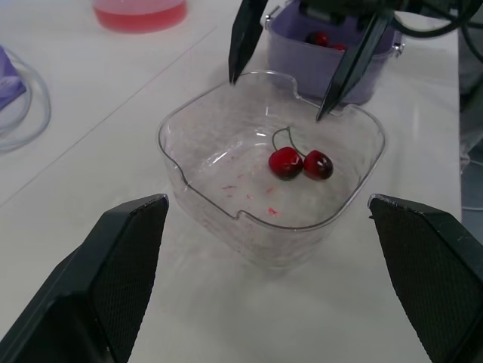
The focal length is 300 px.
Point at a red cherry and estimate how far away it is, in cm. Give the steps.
Location: (285, 164)
Edge pixels: (276, 151), (295, 176)
Apparent span = sqrt((295 - 276)^2 + (176 - 151)^2) = 31 px
Physical span ≈ 3.0 cm
Distance from the camera = focal length * physical span / apparent span = 300 * 3.0 / 31 = 29.0 cm
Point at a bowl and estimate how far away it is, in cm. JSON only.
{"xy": [215, 143], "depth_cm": 31.5}
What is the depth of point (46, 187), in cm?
27.8
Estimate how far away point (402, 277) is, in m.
0.081
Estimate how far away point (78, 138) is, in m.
0.323
